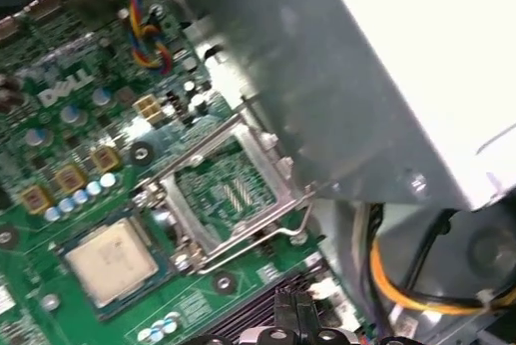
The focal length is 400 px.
Give me the width of the cpu located at (112,262), please. Use inches. Return JSON.
Answer: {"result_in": 1.3}
Based on this photo, what's the distance between the power supply located at (438,56) and the cpu located at (112,262), in inches? Return JSON.
Answer: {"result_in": 6.7}
Identify the one closer to the camera: the cpu located at (112,262) or the power supply located at (438,56). Return JSON.
Answer: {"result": "power supply"}
